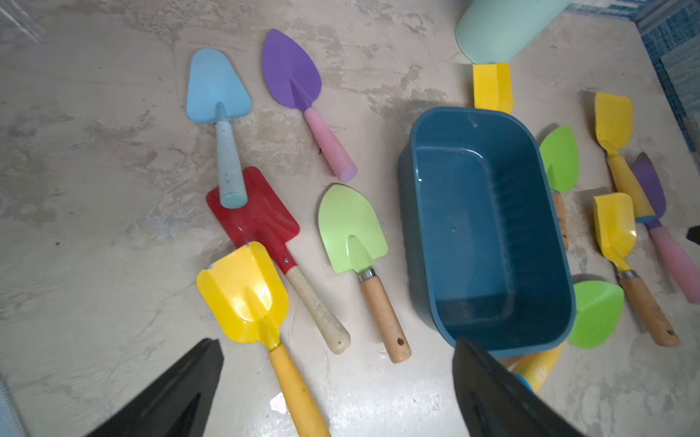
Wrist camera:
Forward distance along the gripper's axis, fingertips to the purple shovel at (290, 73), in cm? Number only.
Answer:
30
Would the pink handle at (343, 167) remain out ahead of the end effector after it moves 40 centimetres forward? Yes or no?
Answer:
no
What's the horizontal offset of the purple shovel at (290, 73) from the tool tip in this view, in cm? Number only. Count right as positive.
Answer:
-6
